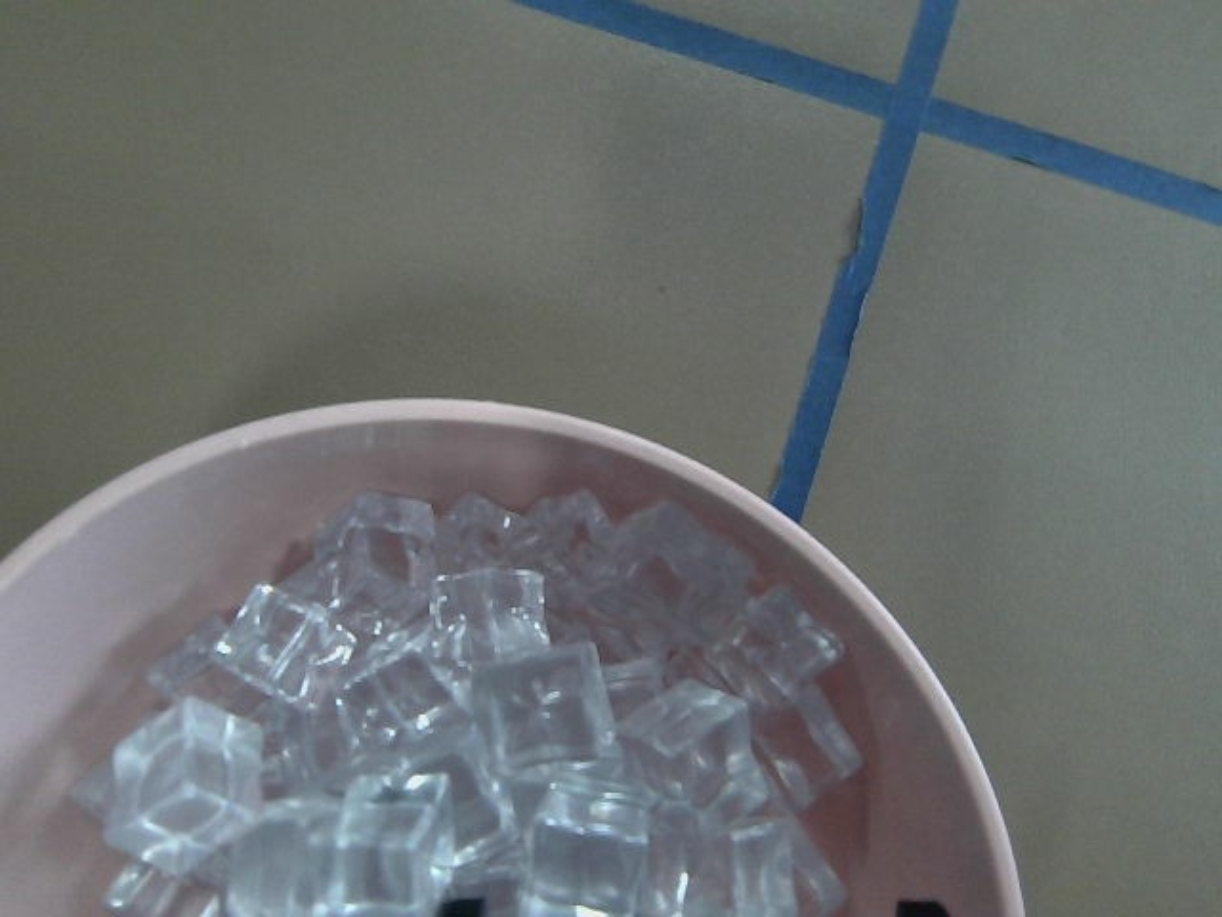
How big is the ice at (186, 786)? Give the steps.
Actual span ≈ 3.2 cm
Edges: (113, 754), (254, 817)
Apparent span = sqrt((254 - 113)^2 + (817 - 754)^2) = 154 px
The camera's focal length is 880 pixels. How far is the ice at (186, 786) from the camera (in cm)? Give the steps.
Distance = focal length * actual span / apparent span = 880 * 3.2 / 154 = 18.3 cm
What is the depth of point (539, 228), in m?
0.244
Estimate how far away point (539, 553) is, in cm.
19.1
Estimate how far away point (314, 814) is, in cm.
17.8
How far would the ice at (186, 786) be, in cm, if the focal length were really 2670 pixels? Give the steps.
Distance = focal length * actual span / apparent span = 2670 * 3.2 / 154 = 55.5 cm
